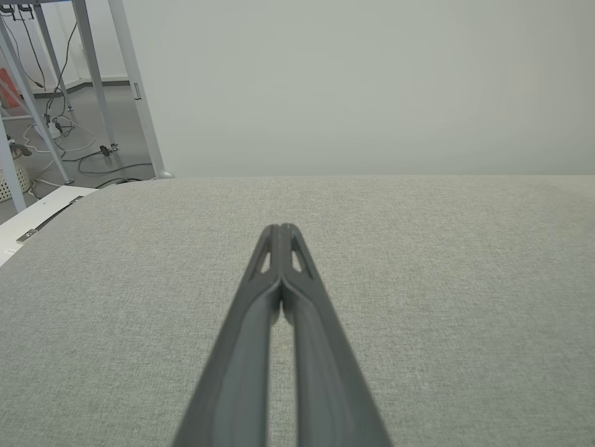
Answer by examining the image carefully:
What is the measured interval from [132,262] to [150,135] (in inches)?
18.90

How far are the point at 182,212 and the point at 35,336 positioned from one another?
0.20 m

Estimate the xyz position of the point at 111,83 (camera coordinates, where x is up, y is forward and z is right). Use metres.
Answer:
(1.276, 2.528, -1.686)

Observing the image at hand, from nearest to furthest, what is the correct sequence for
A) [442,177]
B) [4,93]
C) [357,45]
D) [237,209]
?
[237,209], [442,177], [357,45], [4,93]

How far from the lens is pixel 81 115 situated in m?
2.01

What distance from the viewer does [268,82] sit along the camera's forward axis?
594 millimetres

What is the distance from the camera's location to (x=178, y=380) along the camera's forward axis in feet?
0.70

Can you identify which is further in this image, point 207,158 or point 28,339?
point 207,158

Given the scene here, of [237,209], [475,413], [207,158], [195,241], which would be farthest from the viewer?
[207,158]

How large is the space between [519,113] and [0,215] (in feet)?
5.40

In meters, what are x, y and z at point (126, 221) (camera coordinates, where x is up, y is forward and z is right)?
(0.002, 0.367, -0.219)

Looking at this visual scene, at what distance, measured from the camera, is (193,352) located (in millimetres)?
230

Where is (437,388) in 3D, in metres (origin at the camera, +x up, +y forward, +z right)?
(-0.112, 0.215, 0.095)

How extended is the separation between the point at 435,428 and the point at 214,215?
0.963 feet

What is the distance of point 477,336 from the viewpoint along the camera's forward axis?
0.24 m

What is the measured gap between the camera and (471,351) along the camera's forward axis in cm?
23.5

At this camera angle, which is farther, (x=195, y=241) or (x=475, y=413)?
(x=195, y=241)

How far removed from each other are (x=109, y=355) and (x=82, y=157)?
62.59 inches

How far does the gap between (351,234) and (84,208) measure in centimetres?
37.9

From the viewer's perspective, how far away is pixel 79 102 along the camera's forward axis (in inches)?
90.10

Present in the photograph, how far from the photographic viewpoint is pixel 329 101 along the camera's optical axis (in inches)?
24.16

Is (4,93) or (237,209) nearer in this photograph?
(237,209)

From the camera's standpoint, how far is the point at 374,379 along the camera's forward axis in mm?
218
